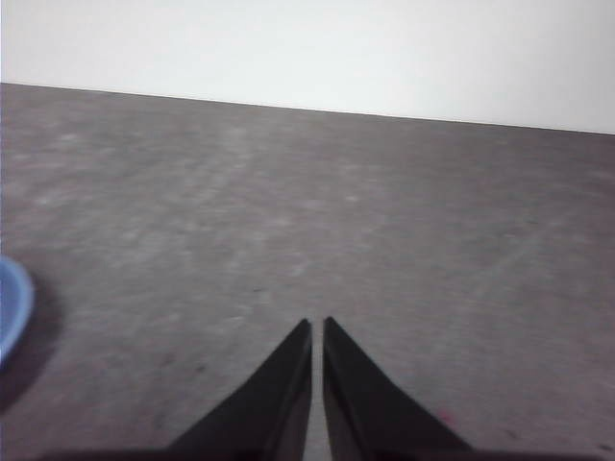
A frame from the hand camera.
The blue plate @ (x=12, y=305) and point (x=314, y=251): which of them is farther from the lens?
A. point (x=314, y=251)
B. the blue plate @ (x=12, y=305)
A.
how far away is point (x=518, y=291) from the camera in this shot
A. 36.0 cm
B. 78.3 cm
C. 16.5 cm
A.
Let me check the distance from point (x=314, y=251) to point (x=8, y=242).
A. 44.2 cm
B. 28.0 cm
B.
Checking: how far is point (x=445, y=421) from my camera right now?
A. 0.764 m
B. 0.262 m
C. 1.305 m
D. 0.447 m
B.
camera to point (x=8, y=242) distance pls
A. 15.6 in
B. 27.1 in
A.
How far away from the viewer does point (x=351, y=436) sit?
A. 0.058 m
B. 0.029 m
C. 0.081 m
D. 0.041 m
C.
